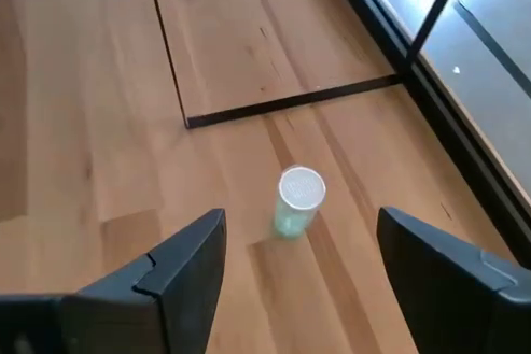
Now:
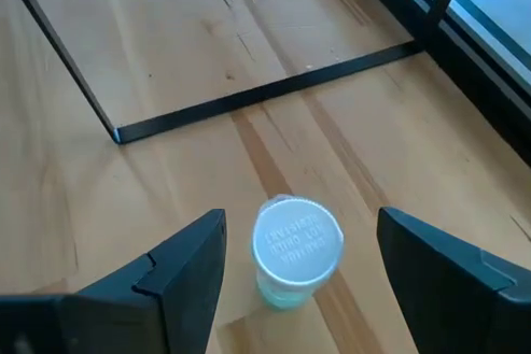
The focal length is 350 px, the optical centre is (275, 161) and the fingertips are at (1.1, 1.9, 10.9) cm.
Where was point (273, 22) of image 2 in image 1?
[295, 51]
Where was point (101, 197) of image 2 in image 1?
[177, 163]
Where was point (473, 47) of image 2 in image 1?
[433, 87]
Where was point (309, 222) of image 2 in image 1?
[310, 181]
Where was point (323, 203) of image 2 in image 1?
[319, 174]
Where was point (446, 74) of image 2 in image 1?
[414, 103]
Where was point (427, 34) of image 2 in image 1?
[403, 72]
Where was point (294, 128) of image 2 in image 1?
[305, 131]
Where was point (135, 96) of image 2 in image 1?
[198, 96]
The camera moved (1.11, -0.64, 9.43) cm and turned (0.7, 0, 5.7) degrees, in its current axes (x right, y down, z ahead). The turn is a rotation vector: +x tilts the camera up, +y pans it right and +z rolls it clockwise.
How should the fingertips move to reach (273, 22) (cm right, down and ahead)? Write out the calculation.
Same point in image 1: (295, 51)
Lens distortion: small
Corrected for the turn = (295, 51) rotated by (-0.7, 0, -5.7) degrees = (284, 54)
Shift in y = 54 - 22 = 32 px
Pixels from centre = 54 - 161 = -107 px
Depth = (focal length · move down - pixels from centre · move ahead) / shift = (350 · (-0.64) - (-107) · 9.43) / 32 = (-224 - (-1009.01)) / 32 = 785.01 / 32 = 24.5 cm
Right of the camera = (x - centre x) · depth / focal length = (273 - 275) · 24.5 / 350 = -0.1 cm
Down from the camera = (y - centre y) · depth / focal length = (22 - 161) · 24.5 / 350 = -9.7 cm
Offset = (right, down, depth) - fingertips = (-0.1, -9.7, 24.5) - (1.1, 1.9, 10.9) = (-1.2, -11.6, 13.6) cm
Would closing now pinch that exact spot? no
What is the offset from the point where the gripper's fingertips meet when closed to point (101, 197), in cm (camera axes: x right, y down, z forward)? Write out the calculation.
Same point in image 1: (177, 163)
Lens distortion: small
Corrected for the turn = (177, 163) rotated by (-0.7, 0, -5.7) degrees = (178, 177)
Shift in x = 178 - 101 = 77 px
Pixels from centre = 178 - 275 = -97 px
Depth = (focal length · move right - pixels from centre · move ahead) / shift = (350 · 1.11 - (-97) · 9.43) / 77 = (388.5 - (-914.71)) / 77 = 1303.21 / 77 = 16.9 cm
Right of the camera = (x - centre x) · depth / focal length = (101 - 275) · 16.9 / 350 = -8.4 cm
Down from the camera = (y - centre y) · depth / focal length = (197 - 161) · 16.9 / 350 = 1.7 cm
Offset = (right, down, depth) - fingertips = (-8.4, 1.7, 16.9) - (1.1, 1.9, 10.9) = (-9.5, -0.2, 6.0) cm
Would closing now pinch that exact spot? no
